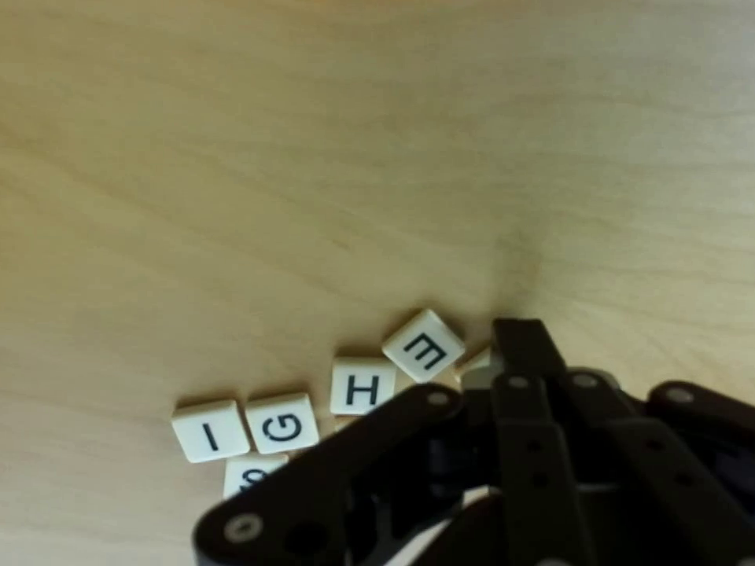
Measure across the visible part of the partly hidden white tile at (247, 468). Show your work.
Real size: about 1.8 cm
Endpoints: (224, 481), (277, 454)
Apparent size = sqrt((277 - 224)^2 + (481 - 454)^2) = 59 px
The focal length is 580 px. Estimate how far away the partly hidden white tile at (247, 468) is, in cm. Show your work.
Distance = focal length * real size / apparent size = 580 * 1.8 / 59 = 17.7 cm
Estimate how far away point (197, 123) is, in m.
0.135
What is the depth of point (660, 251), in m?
0.170
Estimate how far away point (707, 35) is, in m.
0.142
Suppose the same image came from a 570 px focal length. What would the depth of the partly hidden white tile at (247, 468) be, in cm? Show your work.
Distance = focal length * real size / apparent size = 570 * 1.8 / 59 = 17.4 cm
